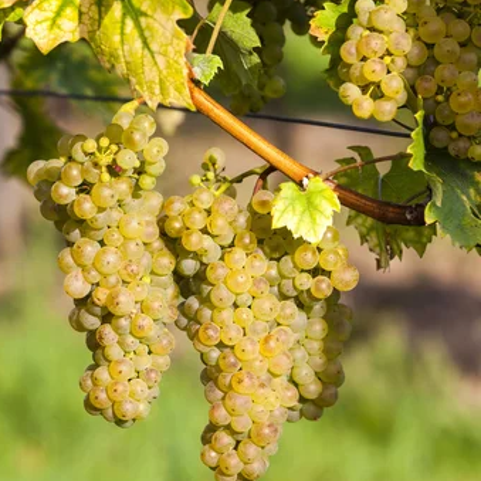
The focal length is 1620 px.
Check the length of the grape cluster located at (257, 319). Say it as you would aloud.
sixteen centimetres
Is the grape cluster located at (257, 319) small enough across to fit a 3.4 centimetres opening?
no
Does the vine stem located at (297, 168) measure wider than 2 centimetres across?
no
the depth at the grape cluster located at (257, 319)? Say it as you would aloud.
eighty centimetres
